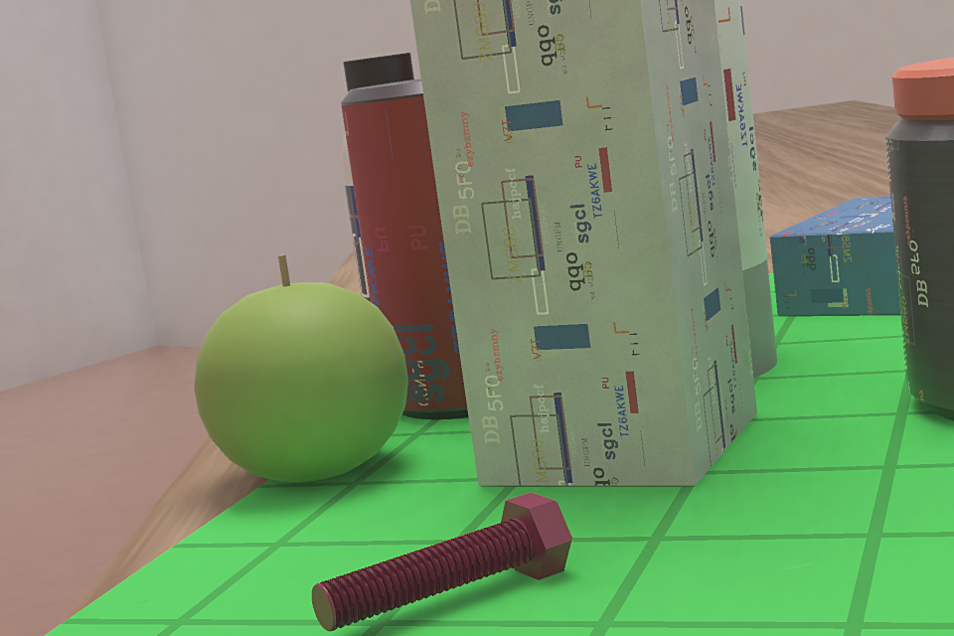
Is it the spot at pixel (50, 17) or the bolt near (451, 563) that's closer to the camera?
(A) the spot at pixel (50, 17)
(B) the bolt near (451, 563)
B
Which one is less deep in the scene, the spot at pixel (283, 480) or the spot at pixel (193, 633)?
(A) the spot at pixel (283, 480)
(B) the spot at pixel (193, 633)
B
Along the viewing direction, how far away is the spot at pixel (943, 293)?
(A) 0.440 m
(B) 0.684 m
A
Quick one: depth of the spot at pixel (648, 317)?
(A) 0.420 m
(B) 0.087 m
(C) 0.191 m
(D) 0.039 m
A
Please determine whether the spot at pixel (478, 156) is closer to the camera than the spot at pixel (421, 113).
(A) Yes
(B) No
A
